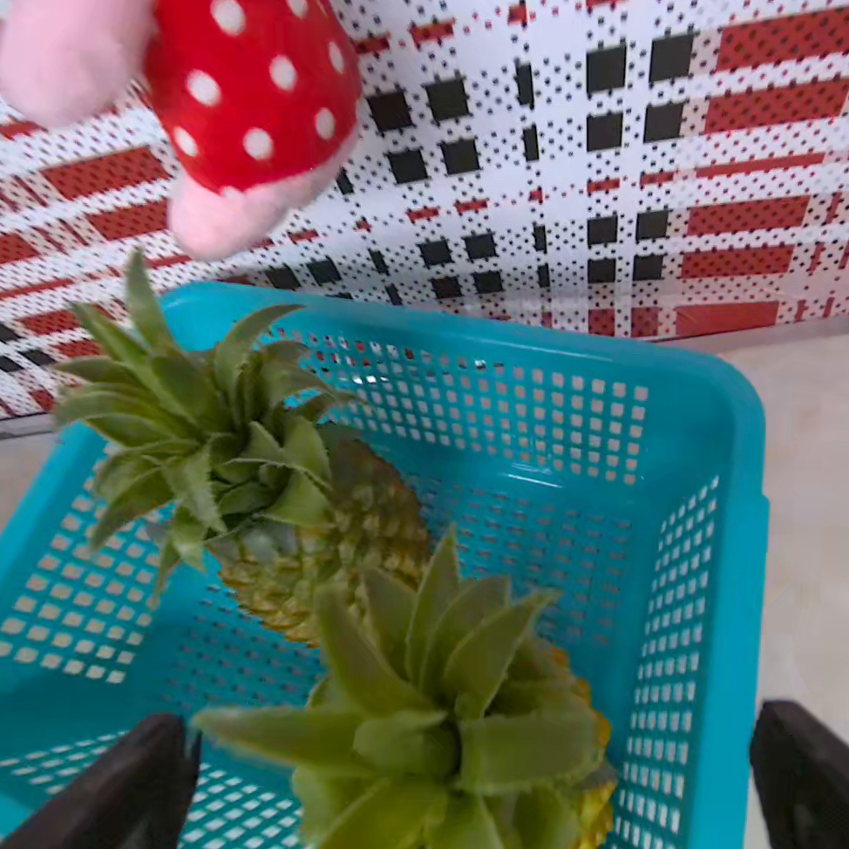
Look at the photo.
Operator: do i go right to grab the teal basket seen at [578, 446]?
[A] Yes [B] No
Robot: [A]
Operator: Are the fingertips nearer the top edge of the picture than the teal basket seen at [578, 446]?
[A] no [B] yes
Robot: [A]
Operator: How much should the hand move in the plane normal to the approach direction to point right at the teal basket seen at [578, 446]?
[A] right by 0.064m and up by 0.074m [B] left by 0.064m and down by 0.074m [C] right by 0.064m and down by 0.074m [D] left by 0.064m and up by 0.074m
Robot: [C]
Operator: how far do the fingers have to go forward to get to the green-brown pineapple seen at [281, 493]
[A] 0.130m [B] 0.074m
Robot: [A]
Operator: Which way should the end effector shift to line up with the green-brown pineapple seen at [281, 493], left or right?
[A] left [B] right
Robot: [A]
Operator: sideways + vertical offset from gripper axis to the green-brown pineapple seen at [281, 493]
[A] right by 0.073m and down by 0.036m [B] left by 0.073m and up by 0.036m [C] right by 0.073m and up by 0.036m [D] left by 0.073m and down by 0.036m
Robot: [D]
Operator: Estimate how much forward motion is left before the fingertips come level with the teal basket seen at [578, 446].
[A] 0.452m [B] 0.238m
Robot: [B]
